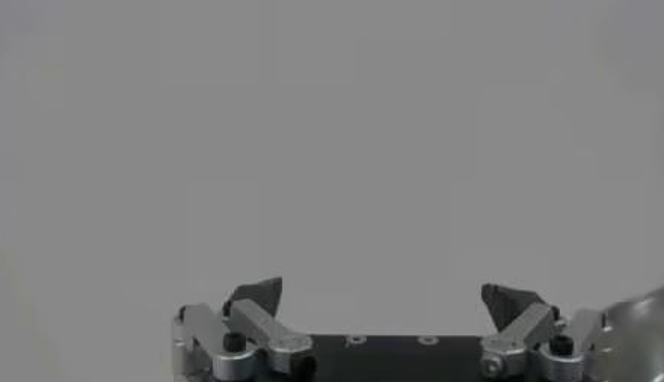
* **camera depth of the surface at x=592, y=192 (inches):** 21
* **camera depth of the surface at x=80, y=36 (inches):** 18
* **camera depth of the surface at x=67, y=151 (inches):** 19
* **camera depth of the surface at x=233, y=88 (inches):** 19
